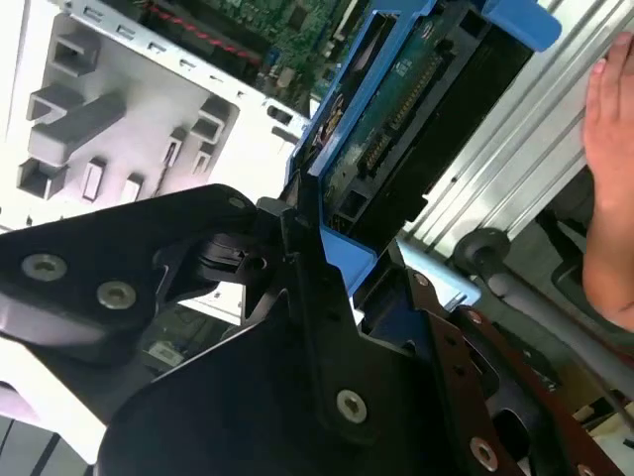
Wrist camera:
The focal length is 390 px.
**Question:** camera to pixel (519, 92) distance pls
**Answer:** 46.1 centimetres

**Question:** Which of pixel (67, 355) and pixel (34, 439) is the camera farther from?
**Answer:** Pixel (34, 439)

**Question:** Tell me the distance between the camera and pixel (341, 351).
**Answer:** 7.7 centimetres

**Question:** Camera distance of pixel (216, 354)?
**Answer:** 7.2 centimetres

**Question:** How far would I have to move to get from pixel (67, 355) to pixel (216, 354) in a straight line?
**Answer:** 2.5 centimetres

**Question:** ok so pixel (446, 365) and pixel (190, 343), which one is further away from the camera in this shot
**Answer:** Pixel (190, 343)

